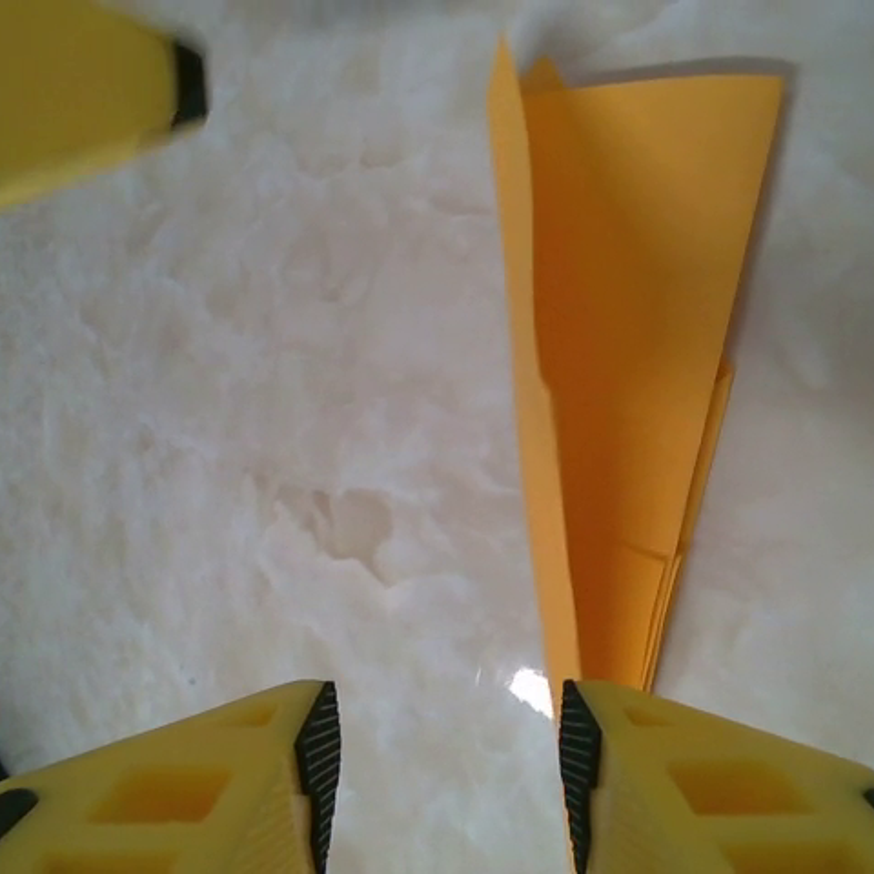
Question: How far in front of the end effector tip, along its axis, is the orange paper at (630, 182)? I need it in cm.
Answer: 10.2

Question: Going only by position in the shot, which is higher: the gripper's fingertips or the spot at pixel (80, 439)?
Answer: the spot at pixel (80, 439)

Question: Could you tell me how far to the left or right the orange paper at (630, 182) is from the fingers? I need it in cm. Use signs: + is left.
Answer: -4.2

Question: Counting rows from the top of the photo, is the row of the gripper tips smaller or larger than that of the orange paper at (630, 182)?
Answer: larger

